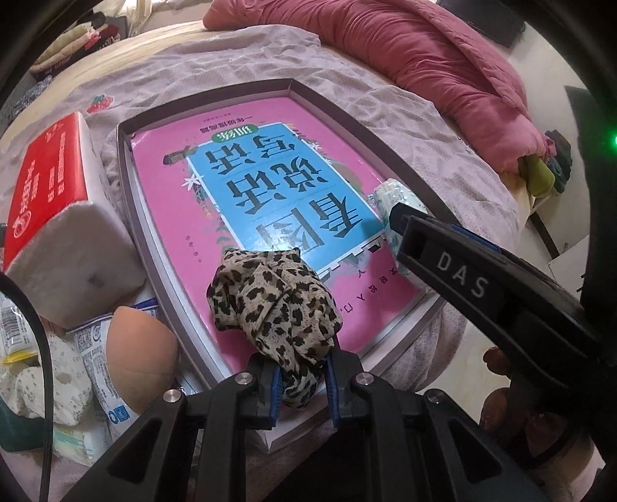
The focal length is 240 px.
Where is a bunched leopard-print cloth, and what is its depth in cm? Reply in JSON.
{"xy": [270, 297], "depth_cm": 9.5}
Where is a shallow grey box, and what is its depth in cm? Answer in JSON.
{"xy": [124, 182], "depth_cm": 13.7}
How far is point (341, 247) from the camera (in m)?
0.176
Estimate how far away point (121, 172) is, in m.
0.136
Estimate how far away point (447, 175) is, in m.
0.256
